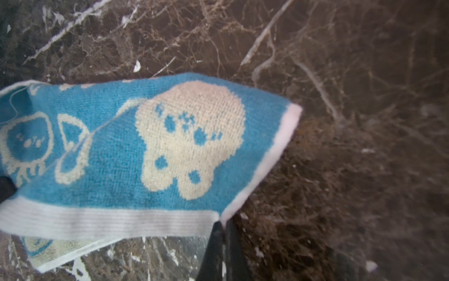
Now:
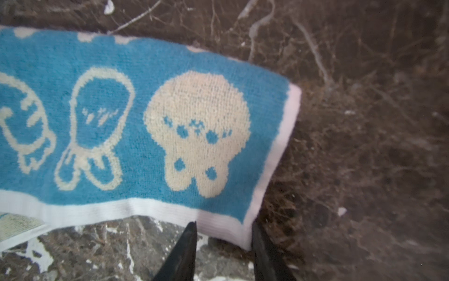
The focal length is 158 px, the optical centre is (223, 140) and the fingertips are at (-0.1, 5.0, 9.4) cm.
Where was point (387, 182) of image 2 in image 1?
[430, 235]
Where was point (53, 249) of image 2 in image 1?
[91, 270]
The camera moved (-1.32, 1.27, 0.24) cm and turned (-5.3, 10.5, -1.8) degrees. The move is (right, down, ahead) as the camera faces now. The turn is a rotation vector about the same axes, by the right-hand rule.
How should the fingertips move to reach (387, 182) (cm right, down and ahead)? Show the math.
Match in image 1: (430, 235)
Lens distortion: small
With the camera's turn undone = (430, 235) rotated by (5.3, -10.5, 1.8) degrees = (357, 206)
Shift in x = 357 - 387 = -30 px
Pixels from centre = 357 - 223 = 134 px
Depth = (focal length * move right - pixels from centre * move ahead) / shift = (158 * (-1.32) - 134 * 0.24) / (-30) = (-208.56 - 32.16) / (-30) = -240.72 / (-30) = 8.0 cm
Right of the camera = (x - centre x) * depth / focal length = (387 - 223) * 8.0 / 158 = 8.3 cm
Down from the camera = (y - centre y) * depth / focal length = (182 - 140) * 8.0 / 158 = 2.1 cm
From the fingertips = (right, down, depth) - fingertips = (8.3, 2.1, 8.0) - (-0.1, 5.0, 9.4) = (8.4, -2.9, -1.4) cm
Would the fingertips close on that exact spot? no
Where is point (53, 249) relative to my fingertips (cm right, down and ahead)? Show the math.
Match in image 1: (91, 270)
Lens distortion: small, but non-square pixels can throw off triangulation
Depth by eye ≈ 12.9 cm
Right of the camera ≈ -14.1 cm
Down from the camera ≈ 8.3 cm
From the fingertips = (right, down, depth) - fingertips = (-14.1, 8.3, 12.9) - (-0.1, 5.0, 9.4) = (-14.0, 3.3, 3.5) cm
Would the fingertips close on that exact spot? no
